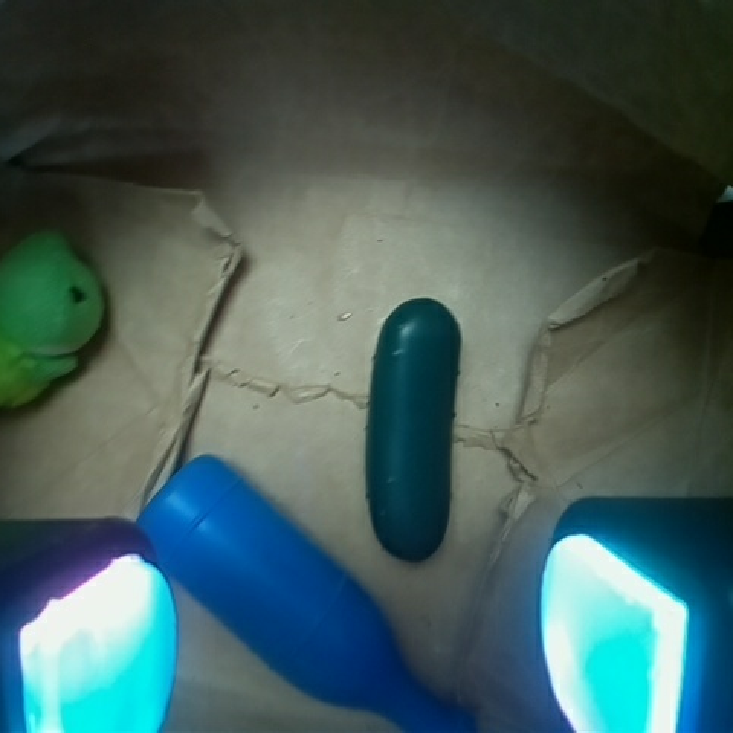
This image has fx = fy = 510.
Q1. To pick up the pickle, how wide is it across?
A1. 24 millimeters.

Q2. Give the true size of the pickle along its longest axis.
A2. 72 millimeters.

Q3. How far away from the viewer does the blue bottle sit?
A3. 130 millimeters.

